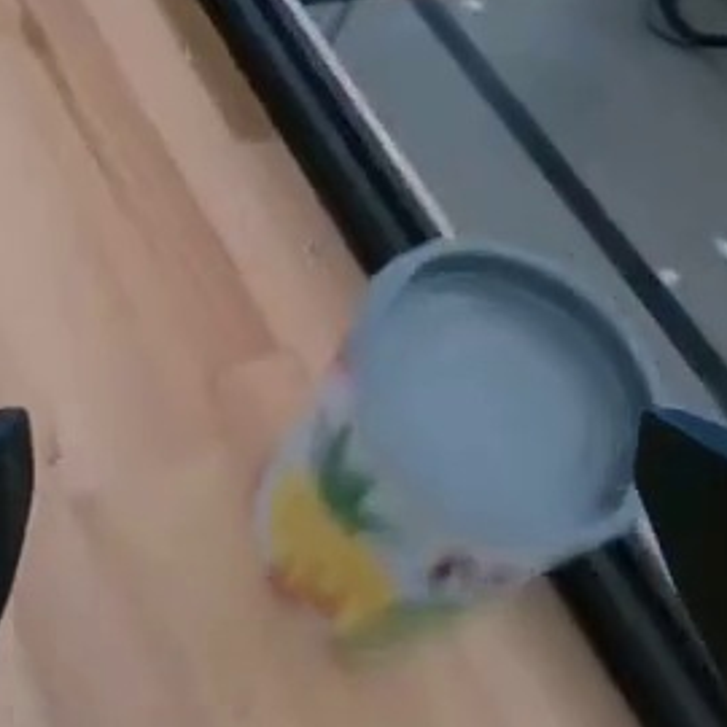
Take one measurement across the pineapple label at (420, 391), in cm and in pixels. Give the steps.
Physical span ~ 6.5 cm
Opposite edges: (369, 285), (514, 586)
Apparent span = sqrt((514 - 369)**2 + (586 - 285)**2) = 334 px
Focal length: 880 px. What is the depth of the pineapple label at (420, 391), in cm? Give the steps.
Depth = focal length * physical span / apparent span = 880 * 6.5 / 334 = 17.1 cm
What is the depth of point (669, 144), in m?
1.779
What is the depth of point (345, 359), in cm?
17.7
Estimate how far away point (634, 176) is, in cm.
169.6
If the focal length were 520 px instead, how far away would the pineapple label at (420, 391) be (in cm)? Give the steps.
Depth = focal length * physical span / apparent span = 520 * 6.5 / 334 = 10.1 cm
